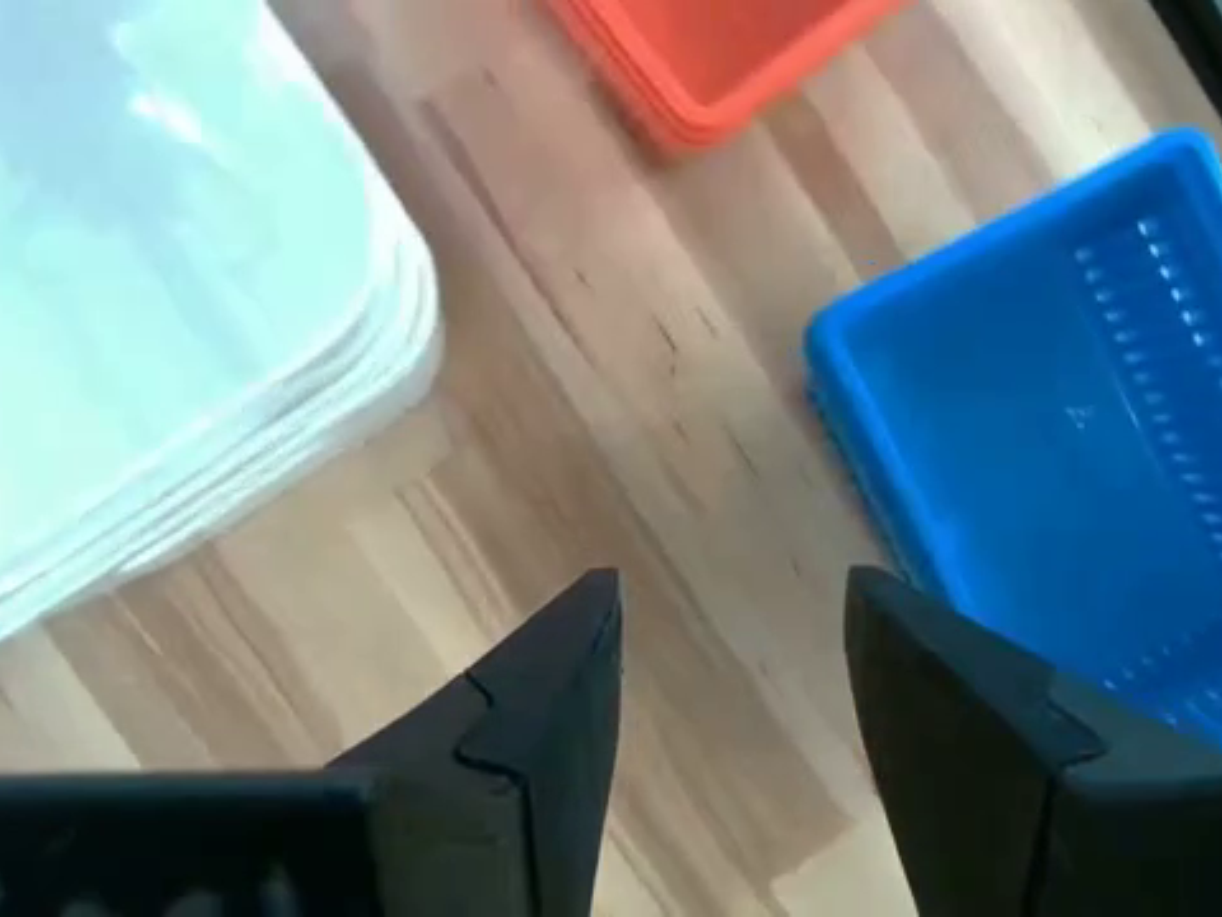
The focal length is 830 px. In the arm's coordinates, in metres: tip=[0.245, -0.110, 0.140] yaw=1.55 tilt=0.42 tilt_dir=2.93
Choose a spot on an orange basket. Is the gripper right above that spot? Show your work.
Orange basket: pixel (696, 59)
Spot straight below the gripper: (656, 547)
Offset right in the image ~ 0.012 m
Offset up in the image ~ 0.156 m
Image right, in the arm's axes = (cos(yaw), sin(yaw)) = (cos(1.55), sin(1.55)) = (0.021, 1.000)
Image up, in the arm's axes = (-sin(yaw), cos(yaw)) = (-1.000, 0.021)
Move = offset right * image right + offset up * image up = 0.012 * (0.021, 1.000) + 0.156 * (-1.000, 0.021) = (-0.156, 0.015) m
Target = tip + move = (0.245, -0.110) + (-0.156, 0.015) = (0.089, -0.095) m
Distance to move = sqrt((-0.156)**2 + 0.015**2) = 0.157 m
Lined up (within 0.02 m)? 0.157 >= 0.02, so no
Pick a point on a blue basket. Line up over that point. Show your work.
Blue basket: pixel (1075, 396)
Spot straight below the gripper: (656, 547)
Offset right in the image ~ 0.137 m
Offset up in the image ~ 0.049 m
Image right, in the arm's axes = (cos(yaw), sin(yaw)) = (cos(1.55), sin(1.55)) = (0.021, 1.000)
Image up, in the arm's axes = (-sin(yaw), cos(yaw)) = (-1.000, 0.021)
Move = offset right * image right + offset up * image up = 0.137 * (0.021, 1.000) + 0.049 * (-1.000, 0.021) = (-0.046, 0.138) m
Target = tip + move = (0.245, -0.110) + (-0.046, 0.138) = (0.199, 0.028) m
Distance to move = sqrt((-0.046)**2 + 0.138**2) = 0.145 m
Lined up already (within 0.02 m)? 0.145 >= 0.02, so no
